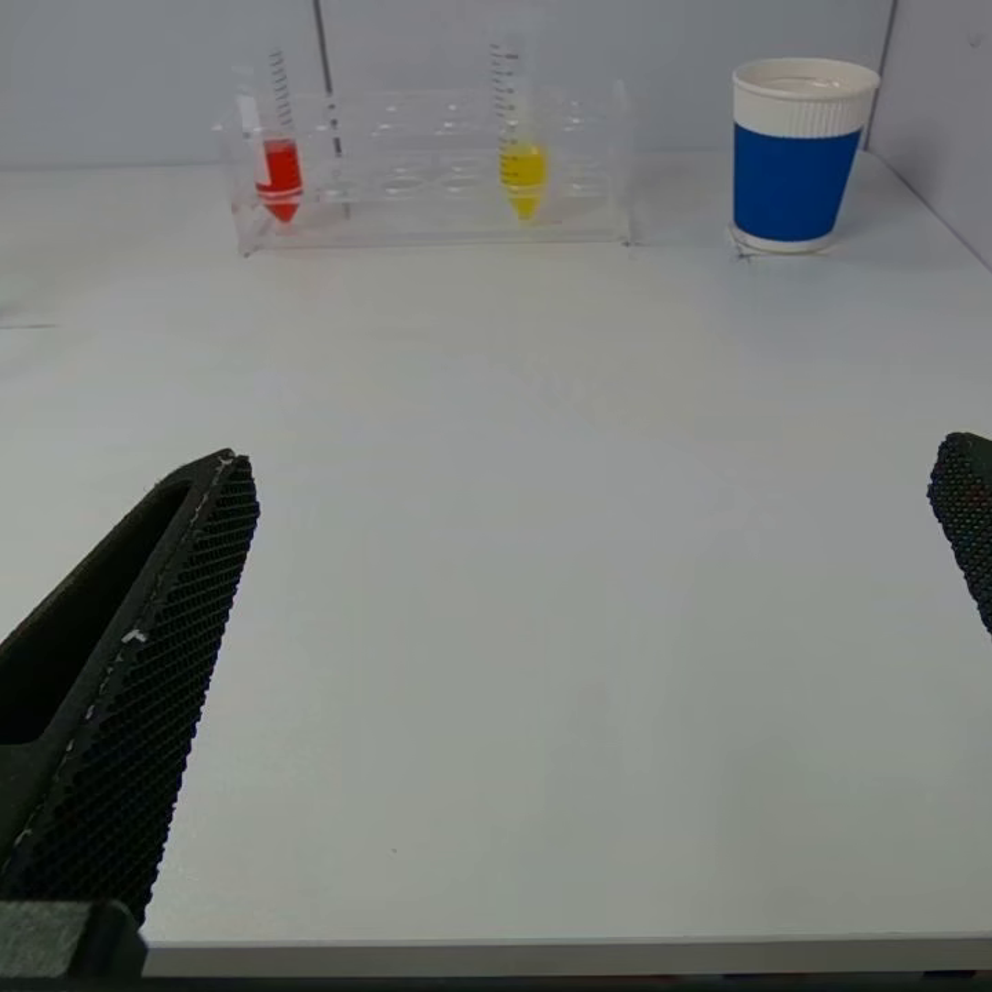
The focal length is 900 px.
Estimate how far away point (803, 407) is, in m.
0.39
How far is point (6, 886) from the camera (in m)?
0.07
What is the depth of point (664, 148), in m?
0.67
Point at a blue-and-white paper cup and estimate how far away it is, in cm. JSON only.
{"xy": [802, 98], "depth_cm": 44.7}
